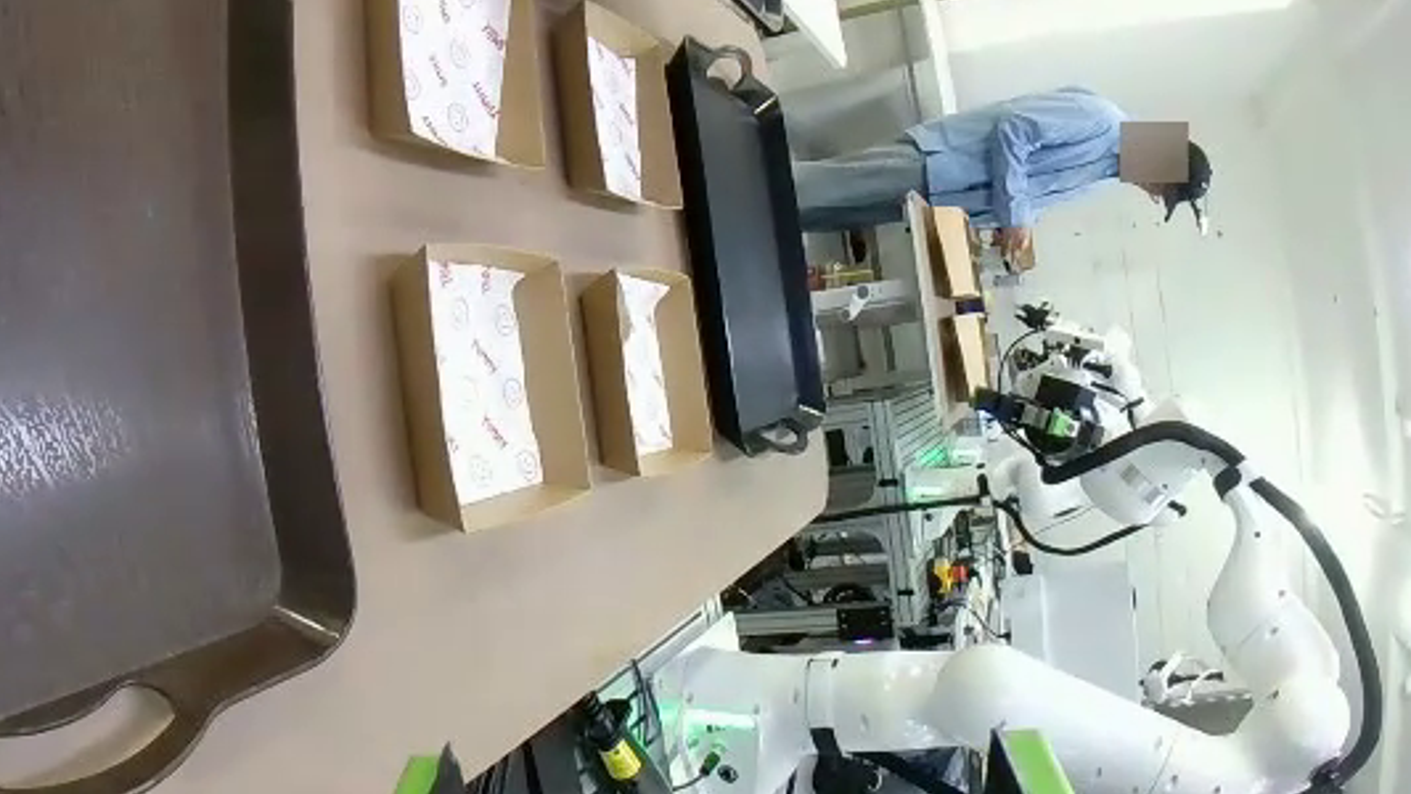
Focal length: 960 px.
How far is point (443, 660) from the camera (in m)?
0.467
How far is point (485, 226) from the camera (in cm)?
54.2
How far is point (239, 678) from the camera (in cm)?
32.2
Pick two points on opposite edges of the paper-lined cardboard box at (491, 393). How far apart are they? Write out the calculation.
Actual size: about 15.5 cm
Edges: (473, 246), (508, 522)
Size in the image = sqrt((508 - 473)^2 + (522 - 246)^2) = 278 px
